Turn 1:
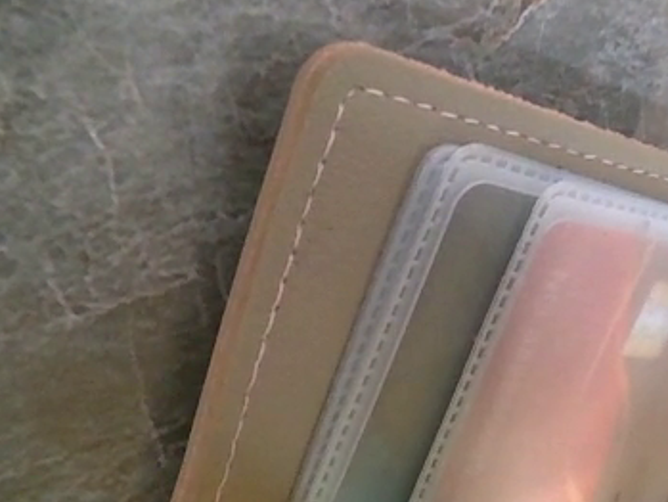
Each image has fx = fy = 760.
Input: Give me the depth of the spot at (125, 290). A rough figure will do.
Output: Around 7 cm
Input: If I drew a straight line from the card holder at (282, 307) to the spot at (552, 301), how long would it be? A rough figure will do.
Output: Around 4 cm
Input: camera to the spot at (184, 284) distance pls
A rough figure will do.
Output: Around 8 cm
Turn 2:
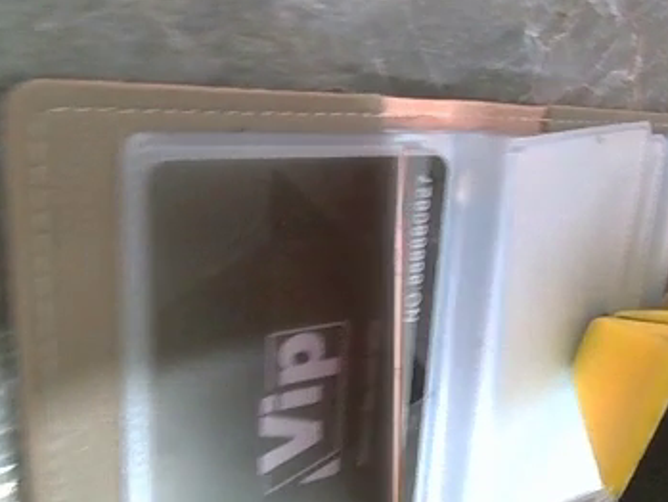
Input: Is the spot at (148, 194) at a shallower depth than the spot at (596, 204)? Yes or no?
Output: Yes
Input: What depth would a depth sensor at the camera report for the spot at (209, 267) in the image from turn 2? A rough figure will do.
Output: Around 12 cm
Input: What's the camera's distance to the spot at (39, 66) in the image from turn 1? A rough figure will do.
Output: Around 6 cm
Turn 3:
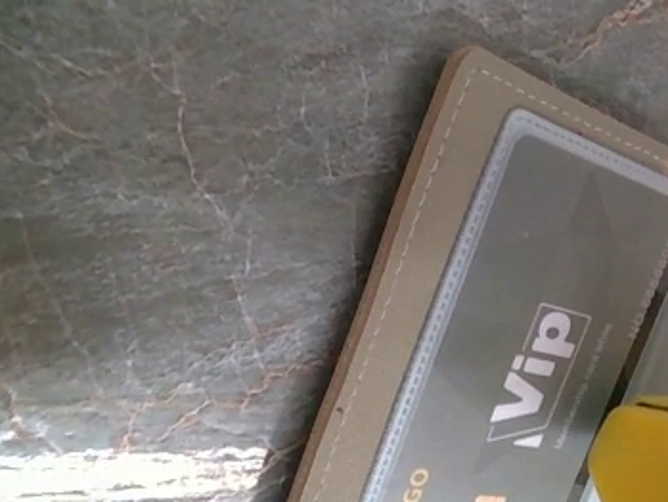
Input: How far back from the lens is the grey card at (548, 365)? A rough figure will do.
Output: Around 15 cm
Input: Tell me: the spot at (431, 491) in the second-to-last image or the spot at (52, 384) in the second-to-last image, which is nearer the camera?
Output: The spot at (52, 384) in the second-to-last image
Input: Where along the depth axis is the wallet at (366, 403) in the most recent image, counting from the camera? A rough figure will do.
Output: Around 14 cm
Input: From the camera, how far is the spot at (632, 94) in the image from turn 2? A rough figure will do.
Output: Around 17 cm
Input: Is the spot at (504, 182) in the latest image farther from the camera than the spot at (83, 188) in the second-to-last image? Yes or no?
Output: Yes
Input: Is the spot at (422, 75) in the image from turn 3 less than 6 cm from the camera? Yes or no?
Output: No
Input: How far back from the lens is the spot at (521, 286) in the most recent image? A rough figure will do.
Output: Around 14 cm
